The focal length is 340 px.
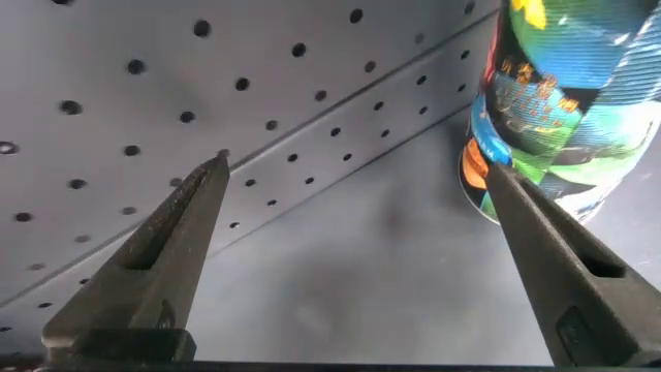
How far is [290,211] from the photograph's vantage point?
0.643 feet

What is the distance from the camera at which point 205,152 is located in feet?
0.454

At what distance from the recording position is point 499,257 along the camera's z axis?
0.544 feet

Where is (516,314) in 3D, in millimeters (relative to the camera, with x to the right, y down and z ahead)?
(86, 57, 153)

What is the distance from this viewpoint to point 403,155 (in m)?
0.196

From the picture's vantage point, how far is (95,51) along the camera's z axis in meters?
0.094

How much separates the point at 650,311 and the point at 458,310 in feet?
0.309

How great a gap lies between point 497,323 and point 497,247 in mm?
37

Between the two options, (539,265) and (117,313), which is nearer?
(117,313)

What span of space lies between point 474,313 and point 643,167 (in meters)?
0.116

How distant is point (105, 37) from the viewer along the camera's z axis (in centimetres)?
9.3

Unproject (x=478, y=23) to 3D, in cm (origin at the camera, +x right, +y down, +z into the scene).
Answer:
(6.6, -7.5, 14.9)

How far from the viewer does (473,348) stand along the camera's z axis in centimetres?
15.0

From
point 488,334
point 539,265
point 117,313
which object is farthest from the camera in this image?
point 488,334

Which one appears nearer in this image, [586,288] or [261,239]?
[586,288]

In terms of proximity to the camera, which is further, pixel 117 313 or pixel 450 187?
pixel 450 187

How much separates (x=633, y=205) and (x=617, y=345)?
13.4 centimetres

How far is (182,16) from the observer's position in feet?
0.319

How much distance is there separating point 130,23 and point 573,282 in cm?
13.4

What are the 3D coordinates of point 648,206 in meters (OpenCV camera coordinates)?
(0.155, 0.008, 0.162)

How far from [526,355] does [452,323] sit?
0.032m

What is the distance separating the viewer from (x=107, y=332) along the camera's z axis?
0.064 meters

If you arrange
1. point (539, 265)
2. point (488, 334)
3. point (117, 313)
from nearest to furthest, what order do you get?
point (117, 313) < point (539, 265) < point (488, 334)
